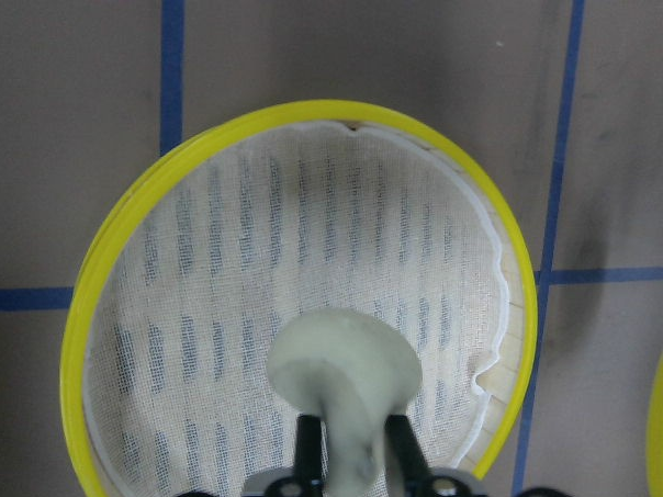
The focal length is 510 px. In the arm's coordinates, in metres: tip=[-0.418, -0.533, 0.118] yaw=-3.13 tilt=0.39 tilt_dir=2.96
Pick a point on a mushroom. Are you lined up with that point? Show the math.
Mushroom: at (346, 379)
Where the gripper would land: (354, 447)
Gap right in the picture ≈ -0.002 m
Gap up in the picture ≈ 0.022 m
Picture right, in the arm's axes = (cos(yaw), sin(yaw)) = (cos(-3.13), sin(-3.13)) = (-1.000, -0.012)
Picture up, in the arm's axes = (-sin(yaw), cos(yaw)) = (0.012, -1.000)
Move = gap right × picture right + gap up × picture up = -0.002 × (-1.000, -0.012) + 0.022 × (0.012, -1.000) = (0.002, -0.022) m
New position = tip + move = (-0.418, -0.533) + (0.002, -0.022) = (-0.416, -0.555) m
Distance to move = √(0.002² + (-0.022)²) = 0.022 m
Lined up (within 0.02 m)? 0.022 ≥ 0.02, so no
